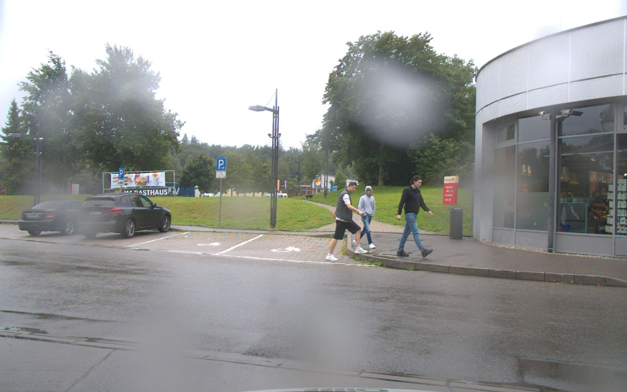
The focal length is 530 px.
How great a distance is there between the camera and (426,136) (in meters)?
43.8

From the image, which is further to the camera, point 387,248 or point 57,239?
point 57,239

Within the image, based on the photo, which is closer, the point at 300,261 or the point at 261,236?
the point at 300,261

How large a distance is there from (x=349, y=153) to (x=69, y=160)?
95.5ft

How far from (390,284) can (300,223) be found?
15.0m

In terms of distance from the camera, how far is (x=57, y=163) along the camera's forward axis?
5194cm

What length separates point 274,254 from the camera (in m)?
14.5

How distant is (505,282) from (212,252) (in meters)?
8.54

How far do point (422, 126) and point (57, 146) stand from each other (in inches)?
1351

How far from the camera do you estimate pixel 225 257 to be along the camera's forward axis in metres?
13.4

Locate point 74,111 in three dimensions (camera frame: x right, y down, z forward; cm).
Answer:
(-2419, -767, 5224)

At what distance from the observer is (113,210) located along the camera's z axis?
63.8ft

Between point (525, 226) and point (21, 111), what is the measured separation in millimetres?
51236

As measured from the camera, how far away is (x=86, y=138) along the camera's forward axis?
162 feet

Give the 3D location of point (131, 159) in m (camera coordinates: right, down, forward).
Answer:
(-20.21, -3.47, 56.91)

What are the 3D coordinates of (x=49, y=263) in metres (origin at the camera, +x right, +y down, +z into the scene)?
(-10.60, 2.65, 20.78)

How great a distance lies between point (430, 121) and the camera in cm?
4584

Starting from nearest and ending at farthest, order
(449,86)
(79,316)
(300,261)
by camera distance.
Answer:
1. (79,316)
2. (300,261)
3. (449,86)

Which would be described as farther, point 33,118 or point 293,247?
point 33,118

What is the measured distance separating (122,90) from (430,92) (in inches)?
1410

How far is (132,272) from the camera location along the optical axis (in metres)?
10.7

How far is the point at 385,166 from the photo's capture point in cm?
4624

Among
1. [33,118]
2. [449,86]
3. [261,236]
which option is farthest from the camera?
[33,118]
